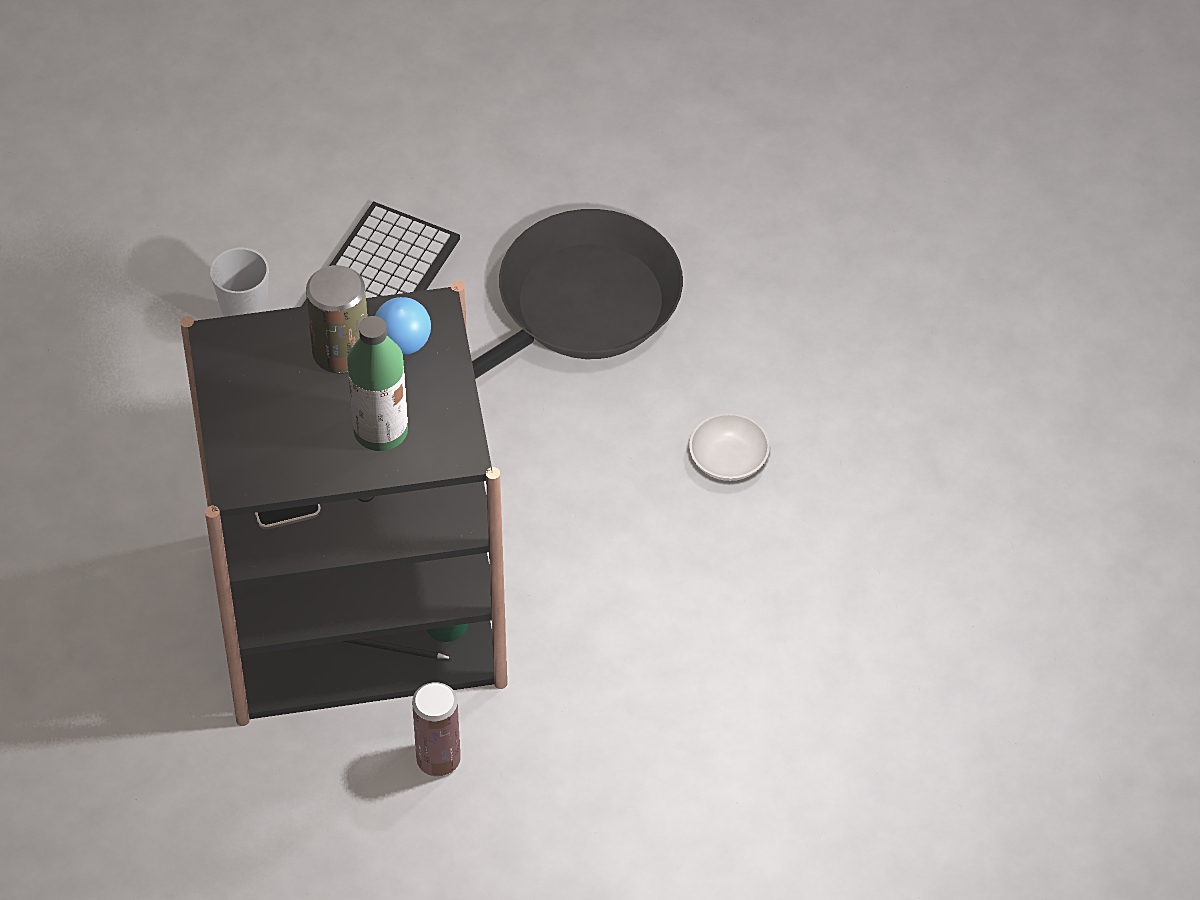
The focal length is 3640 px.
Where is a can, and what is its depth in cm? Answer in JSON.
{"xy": [335, 315], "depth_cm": 405.1}
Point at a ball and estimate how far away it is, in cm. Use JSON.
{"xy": [406, 323], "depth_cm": 410.9}
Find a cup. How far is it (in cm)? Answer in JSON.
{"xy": [240, 281], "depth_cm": 471.2}
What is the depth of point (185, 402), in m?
4.67
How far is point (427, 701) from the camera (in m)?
4.24
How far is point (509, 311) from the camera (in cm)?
469.7
